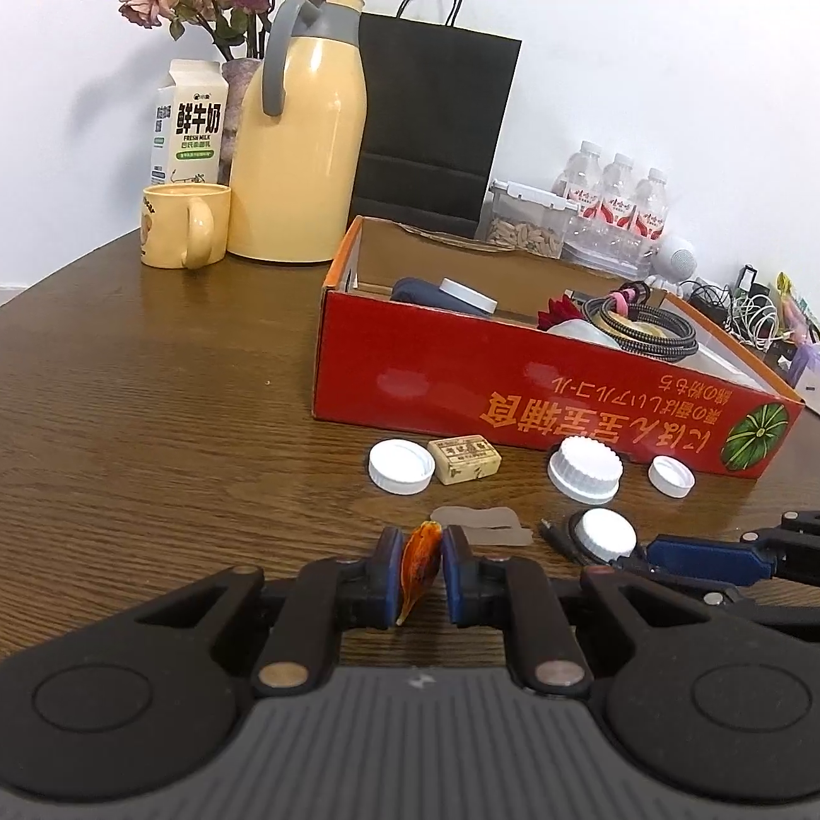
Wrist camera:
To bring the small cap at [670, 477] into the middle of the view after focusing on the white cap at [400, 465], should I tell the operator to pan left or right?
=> right
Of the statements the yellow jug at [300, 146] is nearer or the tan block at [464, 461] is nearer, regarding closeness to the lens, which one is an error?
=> the yellow jug is nearer
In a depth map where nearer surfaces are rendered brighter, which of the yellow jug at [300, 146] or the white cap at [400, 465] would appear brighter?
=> the white cap
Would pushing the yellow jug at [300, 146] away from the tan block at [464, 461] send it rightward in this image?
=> no
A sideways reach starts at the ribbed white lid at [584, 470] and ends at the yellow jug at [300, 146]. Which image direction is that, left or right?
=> left
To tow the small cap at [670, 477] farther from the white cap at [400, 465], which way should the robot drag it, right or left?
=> right
